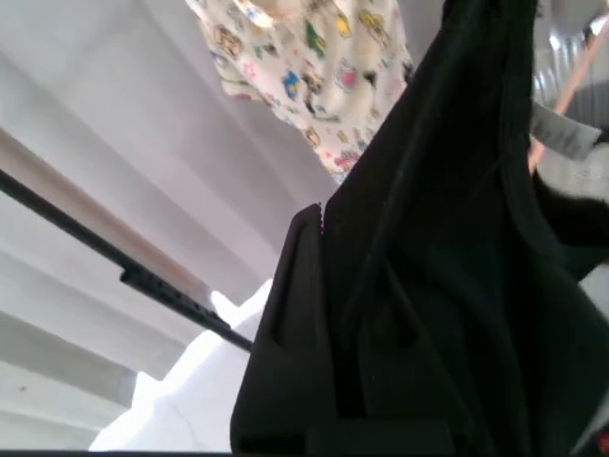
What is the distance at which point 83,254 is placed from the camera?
3.373 feet

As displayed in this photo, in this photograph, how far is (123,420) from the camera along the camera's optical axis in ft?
4.438

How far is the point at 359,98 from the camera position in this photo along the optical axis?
1.891 ft

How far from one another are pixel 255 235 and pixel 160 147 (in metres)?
0.429

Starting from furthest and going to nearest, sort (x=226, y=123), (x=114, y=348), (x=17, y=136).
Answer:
(x=114, y=348) → (x=226, y=123) → (x=17, y=136)

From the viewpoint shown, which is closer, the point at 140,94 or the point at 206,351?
the point at 140,94

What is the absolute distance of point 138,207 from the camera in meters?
1.062

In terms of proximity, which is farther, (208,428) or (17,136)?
(208,428)

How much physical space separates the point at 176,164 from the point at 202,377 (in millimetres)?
718

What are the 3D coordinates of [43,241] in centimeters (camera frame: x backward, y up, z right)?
(-96.1, -3.3, -62.5)

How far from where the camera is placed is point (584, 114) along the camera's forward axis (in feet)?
3.422

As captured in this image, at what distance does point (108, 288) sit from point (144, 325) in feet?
0.694

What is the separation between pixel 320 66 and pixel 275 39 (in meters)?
0.072

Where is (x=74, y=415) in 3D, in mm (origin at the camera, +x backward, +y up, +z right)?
(-1304, -610, -751)

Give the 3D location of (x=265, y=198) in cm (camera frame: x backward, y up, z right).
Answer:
(-124.5, 8.8, -11.9)

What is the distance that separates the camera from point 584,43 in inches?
34.73

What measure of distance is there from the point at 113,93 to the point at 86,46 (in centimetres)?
10.3

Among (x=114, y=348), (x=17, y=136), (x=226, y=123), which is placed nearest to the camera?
(x=17, y=136)

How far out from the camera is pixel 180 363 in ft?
4.571

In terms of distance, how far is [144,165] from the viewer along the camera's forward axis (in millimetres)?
1002

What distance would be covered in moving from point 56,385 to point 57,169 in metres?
0.703

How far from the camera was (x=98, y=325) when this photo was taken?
118.9 centimetres

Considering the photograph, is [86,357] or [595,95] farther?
[86,357]
